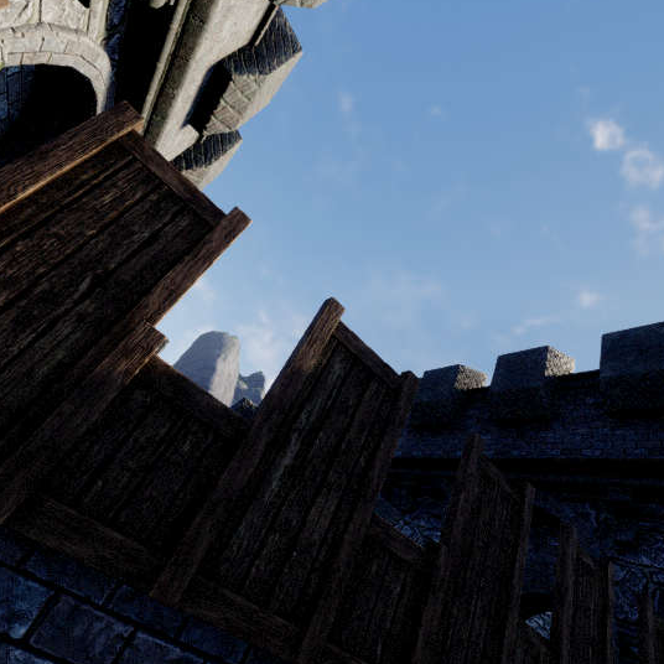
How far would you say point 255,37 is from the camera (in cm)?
575

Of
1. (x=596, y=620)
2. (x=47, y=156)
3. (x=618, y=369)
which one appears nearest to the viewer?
(x=47, y=156)

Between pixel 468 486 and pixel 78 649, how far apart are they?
3009mm

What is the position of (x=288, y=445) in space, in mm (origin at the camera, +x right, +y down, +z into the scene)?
(-296, 783, 2796)

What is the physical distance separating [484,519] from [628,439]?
16.5 ft

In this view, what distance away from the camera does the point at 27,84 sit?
495 cm

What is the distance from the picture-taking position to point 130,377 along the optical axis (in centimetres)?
227

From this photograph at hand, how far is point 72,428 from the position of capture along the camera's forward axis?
6.80ft

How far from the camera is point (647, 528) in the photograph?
633cm

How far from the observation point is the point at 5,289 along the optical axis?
6.90 feet

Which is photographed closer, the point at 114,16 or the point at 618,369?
the point at 114,16

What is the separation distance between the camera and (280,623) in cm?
248

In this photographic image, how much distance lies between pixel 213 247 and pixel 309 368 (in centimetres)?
110

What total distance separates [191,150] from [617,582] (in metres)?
10.5

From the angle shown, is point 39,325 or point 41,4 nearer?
point 39,325

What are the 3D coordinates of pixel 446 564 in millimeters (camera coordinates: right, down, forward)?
(952, 1905, 3275)

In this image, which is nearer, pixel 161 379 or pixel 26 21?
pixel 161 379

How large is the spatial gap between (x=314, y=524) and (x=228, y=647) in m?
0.83

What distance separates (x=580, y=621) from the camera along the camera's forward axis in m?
4.28

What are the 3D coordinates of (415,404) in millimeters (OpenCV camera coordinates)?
(2453, 2087, 11436)

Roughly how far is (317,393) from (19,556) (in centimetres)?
185

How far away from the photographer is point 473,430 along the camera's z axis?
9.82m

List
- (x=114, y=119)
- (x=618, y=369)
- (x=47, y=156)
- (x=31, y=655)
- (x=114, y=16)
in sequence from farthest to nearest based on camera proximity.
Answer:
(x=618, y=369) → (x=114, y=16) → (x=114, y=119) → (x=47, y=156) → (x=31, y=655)
